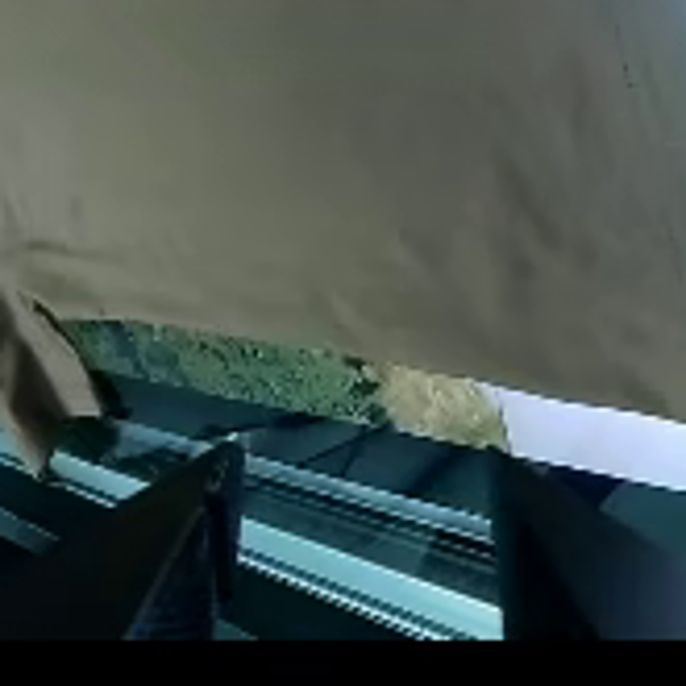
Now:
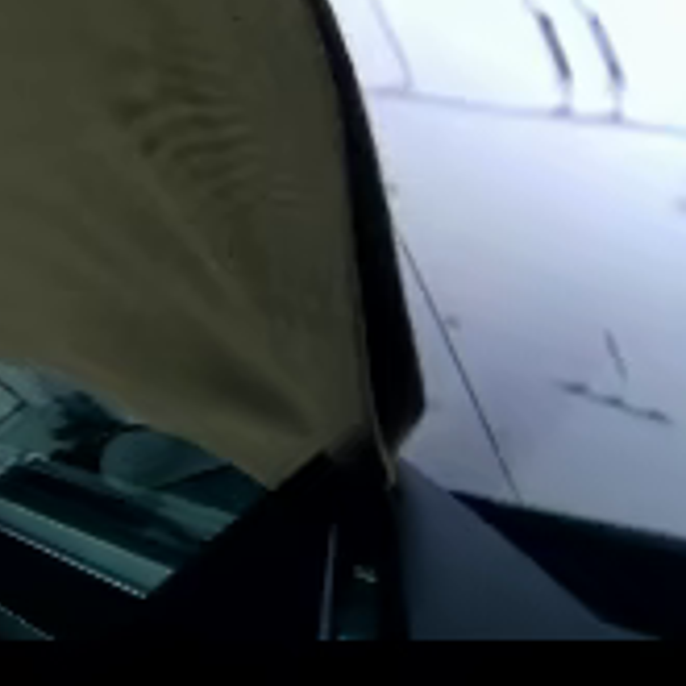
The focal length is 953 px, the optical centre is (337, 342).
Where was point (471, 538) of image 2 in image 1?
on the gripper
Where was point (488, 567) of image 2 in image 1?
on the gripper
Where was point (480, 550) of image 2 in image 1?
on the gripper
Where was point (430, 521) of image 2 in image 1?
on the gripper
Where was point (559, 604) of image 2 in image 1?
on the gripper
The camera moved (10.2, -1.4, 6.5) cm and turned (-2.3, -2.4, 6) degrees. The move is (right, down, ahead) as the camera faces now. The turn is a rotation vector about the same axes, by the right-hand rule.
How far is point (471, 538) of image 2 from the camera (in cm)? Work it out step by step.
Same point in image 1: it moves with the camera, so can't triangulate
Depth ≈ 12.4 cm
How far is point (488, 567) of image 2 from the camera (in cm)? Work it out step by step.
Same point in image 1: it moves with the camera, so can't triangulate
Depth ≈ 11.5 cm
